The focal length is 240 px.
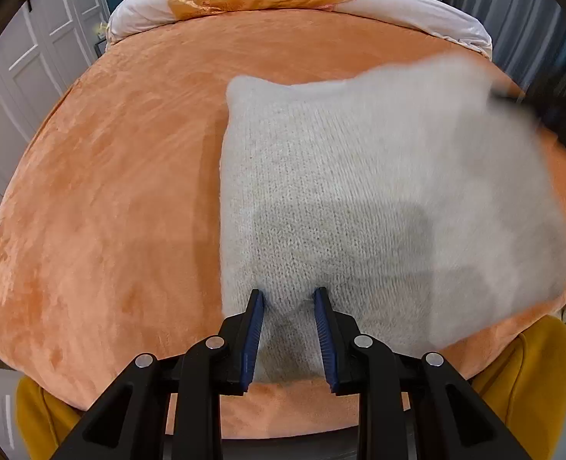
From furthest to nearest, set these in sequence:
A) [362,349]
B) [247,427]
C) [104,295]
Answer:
[104,295] → [247,427] → [362,349]

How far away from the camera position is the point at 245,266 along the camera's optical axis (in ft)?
0.442

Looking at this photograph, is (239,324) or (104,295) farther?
(104,295)

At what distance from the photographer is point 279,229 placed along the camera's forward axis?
0.138m

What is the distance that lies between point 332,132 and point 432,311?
5.71 inches

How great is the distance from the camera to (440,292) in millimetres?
135

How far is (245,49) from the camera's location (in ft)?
1.201

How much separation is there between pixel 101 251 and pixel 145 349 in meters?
0.111

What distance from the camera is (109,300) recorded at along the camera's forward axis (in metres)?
0.157

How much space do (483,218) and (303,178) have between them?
0.158 metres

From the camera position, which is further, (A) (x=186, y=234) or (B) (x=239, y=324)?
(A) (x=186, y=234)

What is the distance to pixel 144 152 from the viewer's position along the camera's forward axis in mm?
248

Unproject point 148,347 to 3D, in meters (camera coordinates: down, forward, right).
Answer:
(0.087, 0.143, -0.102)

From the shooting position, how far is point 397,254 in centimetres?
13.6

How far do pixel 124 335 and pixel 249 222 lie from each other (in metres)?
0.138

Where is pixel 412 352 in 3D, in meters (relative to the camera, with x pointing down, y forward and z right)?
(0.083, 0.128, 0.088)

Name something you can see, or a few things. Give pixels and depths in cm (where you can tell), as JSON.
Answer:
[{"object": "orange bed cover", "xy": [116, 195], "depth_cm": 22.2}, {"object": "yellow chair", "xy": [520, 369]}, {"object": "cream knitted garment", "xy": [350, 195], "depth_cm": 14.3}]

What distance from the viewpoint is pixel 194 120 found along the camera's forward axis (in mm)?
267
